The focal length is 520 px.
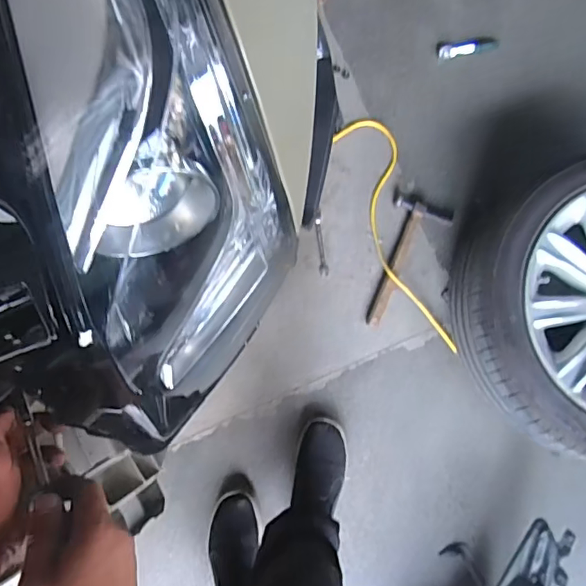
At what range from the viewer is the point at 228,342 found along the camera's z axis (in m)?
0.432

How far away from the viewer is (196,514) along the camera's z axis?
3.644ft

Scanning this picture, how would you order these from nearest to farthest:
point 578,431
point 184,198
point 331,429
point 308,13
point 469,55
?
point 184,198 < point 308,13 < point 578,431 < point 331,429 < point 469,55

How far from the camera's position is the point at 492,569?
112.7 cm

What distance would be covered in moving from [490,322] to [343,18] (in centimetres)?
83.3

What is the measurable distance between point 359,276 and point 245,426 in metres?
0.424

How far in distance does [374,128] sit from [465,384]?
630mm

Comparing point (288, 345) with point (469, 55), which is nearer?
point (288, 345)

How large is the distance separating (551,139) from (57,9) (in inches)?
48.55

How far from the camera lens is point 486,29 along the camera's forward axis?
129.8cm

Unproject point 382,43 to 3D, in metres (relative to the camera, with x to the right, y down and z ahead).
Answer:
(0.220, -0.618, 1.278)

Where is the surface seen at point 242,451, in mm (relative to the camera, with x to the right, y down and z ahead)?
(-110, 347, 1133)

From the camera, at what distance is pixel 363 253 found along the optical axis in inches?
47.14

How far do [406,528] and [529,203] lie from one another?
728 mm

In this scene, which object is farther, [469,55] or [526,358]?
[469,55]

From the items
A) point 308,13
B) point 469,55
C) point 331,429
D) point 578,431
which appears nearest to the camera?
point 308,13

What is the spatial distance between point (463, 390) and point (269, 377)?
1.442 ft

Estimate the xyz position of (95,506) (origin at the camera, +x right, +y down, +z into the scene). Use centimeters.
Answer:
(-14.9, 16.2, 39.0)

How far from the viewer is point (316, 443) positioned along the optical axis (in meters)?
1.091

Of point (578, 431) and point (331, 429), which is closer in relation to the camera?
point (578, 431)

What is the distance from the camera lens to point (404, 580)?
1.117 m

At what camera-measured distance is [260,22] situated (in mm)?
425

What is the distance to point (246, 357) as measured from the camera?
115.0 cm
